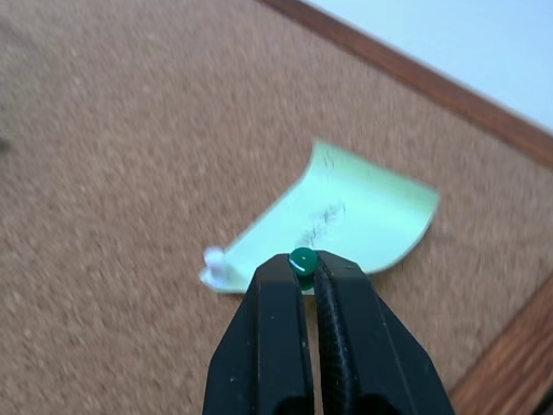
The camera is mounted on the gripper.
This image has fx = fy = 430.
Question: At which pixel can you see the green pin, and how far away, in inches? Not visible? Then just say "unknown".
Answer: x=302, y=258, 3.8 inches

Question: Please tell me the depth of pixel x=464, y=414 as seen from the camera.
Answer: About 4.5 inches from the camera.

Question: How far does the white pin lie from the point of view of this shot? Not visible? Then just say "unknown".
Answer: Looks like 5.2 inches.

